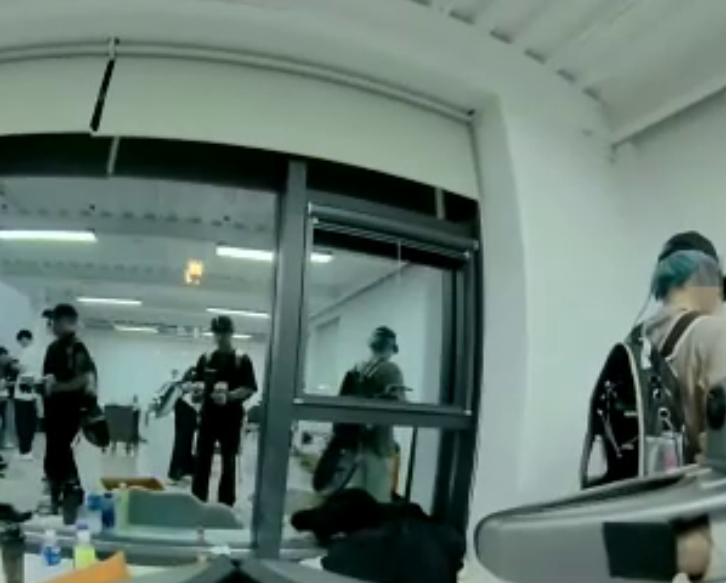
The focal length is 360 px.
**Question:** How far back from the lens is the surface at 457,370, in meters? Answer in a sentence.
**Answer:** The camera is separated from the surface at 457,370 by 1.776 m.

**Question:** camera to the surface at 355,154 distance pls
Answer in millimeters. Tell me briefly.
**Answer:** The depth of the surface at 355,154 is 1649 mm.

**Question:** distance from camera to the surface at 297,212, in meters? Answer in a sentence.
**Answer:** In camera coordinates, the surface at 297,212 has a depth of 1.498 m.

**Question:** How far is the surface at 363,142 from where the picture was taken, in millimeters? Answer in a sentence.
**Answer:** Looking through the camera, the surface at 363,142 is about 1688 mm away.

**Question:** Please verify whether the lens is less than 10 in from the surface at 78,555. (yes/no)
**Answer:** No.

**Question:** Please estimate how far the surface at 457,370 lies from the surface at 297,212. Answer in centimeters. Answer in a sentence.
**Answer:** The direct distance between the surface at 457,370 and the surface at 297,212 works out to 102.5 cm.

